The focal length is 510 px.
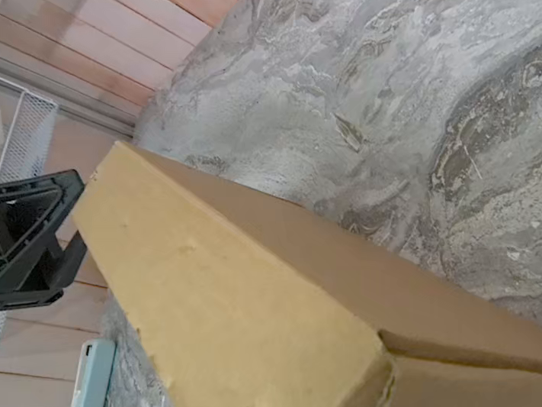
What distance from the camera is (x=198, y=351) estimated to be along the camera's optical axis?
0.463 ft

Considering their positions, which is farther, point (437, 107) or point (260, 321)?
point (437, 107)

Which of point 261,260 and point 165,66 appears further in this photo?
point 165,66

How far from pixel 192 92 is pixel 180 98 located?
37mm

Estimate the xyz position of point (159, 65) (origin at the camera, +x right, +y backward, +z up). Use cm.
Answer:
(-16.8, -81.9, 20.0)

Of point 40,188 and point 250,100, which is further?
point 250,100

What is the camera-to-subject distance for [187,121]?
70.8 centimetres

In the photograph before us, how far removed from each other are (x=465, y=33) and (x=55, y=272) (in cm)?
32.1

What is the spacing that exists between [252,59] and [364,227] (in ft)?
0.966

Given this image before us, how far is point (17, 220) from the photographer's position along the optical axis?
0.352 metres

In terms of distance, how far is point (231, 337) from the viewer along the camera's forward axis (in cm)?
13.4

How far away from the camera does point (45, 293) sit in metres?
0.374

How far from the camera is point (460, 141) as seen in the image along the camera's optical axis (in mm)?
317

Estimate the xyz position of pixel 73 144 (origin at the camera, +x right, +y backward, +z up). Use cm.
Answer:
(-32.0, -89.2, 9.1)

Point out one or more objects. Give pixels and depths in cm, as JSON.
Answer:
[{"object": "paper box", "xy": [262, 313], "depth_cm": 13.0}]

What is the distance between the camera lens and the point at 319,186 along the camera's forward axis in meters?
0.427

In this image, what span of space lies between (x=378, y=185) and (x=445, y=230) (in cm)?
7.3

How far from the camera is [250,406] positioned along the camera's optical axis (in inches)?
4.53
